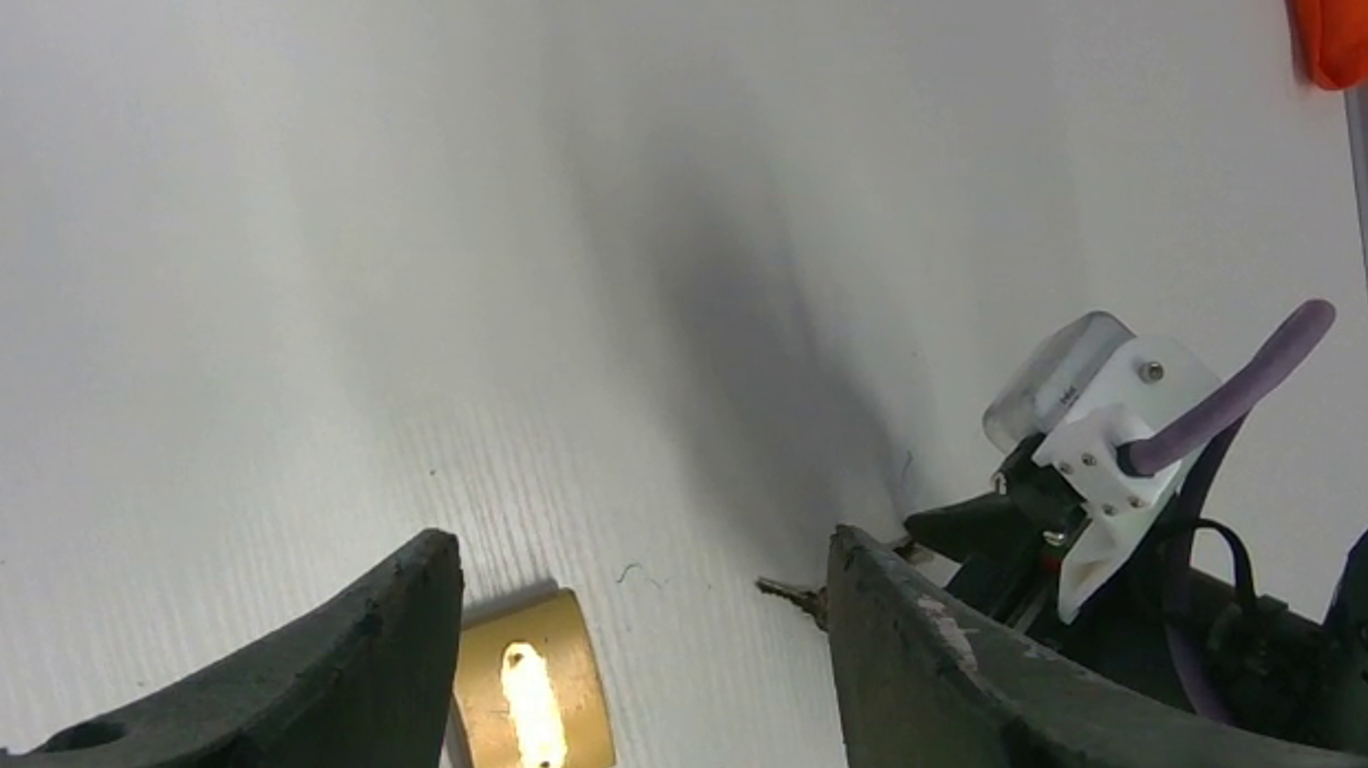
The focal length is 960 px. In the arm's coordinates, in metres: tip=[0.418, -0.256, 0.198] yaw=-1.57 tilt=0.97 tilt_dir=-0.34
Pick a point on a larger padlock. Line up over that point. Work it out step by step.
Larger padlock: at (532, 702)
Going straight down, the gripper lands at: (407, 490)
Gap right in the picture: about 0.039 m
Gap up in the picture: about -0.072 m
Picture right, in the arm's axes = (cos(yaw), sin(yaw)) = (cos(-1.57), sin(-1.57)) = (0.001, -1.000)
Picture up, in the arm's axes = (-sin(yaw), cos(yaw)) = (1.000, 0.001)
Move = gap right * picture right + gap up * picture up = 0.039 * (0.001, -1.000) + (-0.072) * (1.000, 0.001) = (-0.072, -0.039) m
Target = tip + move = (0.418, -0.256) + (-0.072, -0.039) = (0.346, -0.295) m
Distance to move = sqrt((-0.072)^2 + (-0.039)^2) = 0.082 m
Lined up before moving (within 0.02 m)? 0.082 >= 0.02, so no
